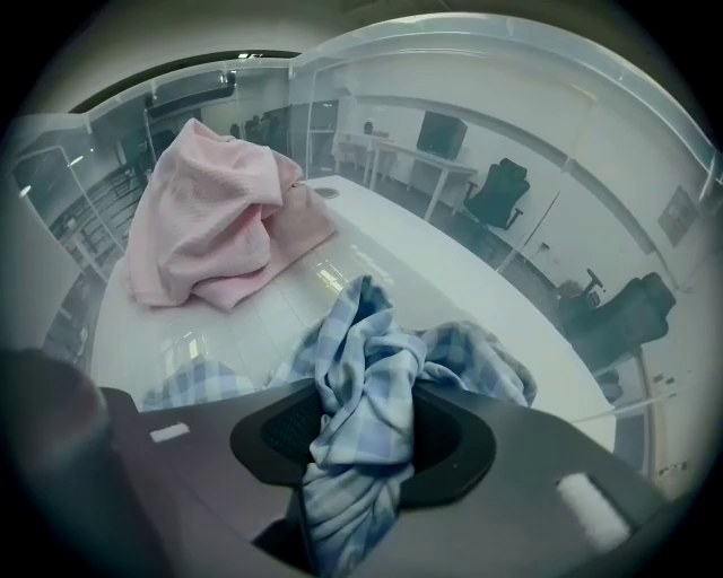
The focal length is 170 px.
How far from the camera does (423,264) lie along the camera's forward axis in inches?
8.97

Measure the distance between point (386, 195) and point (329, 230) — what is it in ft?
0.673

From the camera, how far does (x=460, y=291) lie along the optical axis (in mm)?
206

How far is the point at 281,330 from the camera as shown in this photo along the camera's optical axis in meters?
0.151

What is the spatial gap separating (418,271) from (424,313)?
0.205ft

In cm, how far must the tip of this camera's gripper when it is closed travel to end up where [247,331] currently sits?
10.9

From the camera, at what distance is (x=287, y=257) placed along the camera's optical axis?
0.203 metres

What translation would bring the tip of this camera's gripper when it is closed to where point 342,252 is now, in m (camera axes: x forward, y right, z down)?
(0.119, -0.019, -0.108)

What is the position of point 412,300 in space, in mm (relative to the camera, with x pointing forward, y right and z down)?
(191, 58, 9)

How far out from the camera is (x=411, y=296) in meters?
0.195

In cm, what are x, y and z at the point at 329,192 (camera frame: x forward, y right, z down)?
(34.1, -7.2, -22.2)

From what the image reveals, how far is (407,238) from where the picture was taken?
26.0 centimetres

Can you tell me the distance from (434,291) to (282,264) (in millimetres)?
188

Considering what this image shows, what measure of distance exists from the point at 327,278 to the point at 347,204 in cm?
19.2

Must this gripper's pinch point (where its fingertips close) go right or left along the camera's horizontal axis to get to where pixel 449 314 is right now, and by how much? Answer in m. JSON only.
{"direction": "right", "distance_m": 0.108}

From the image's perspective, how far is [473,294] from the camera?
20.7 centimetres

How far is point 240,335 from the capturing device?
0.455ft

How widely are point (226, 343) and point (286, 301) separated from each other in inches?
2.82

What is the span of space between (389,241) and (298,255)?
13.2 cm

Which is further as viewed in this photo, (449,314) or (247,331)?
(449,314)

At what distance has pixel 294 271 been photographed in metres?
0.196

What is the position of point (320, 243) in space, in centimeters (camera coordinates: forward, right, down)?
(23.1, -5.9, -7.0)
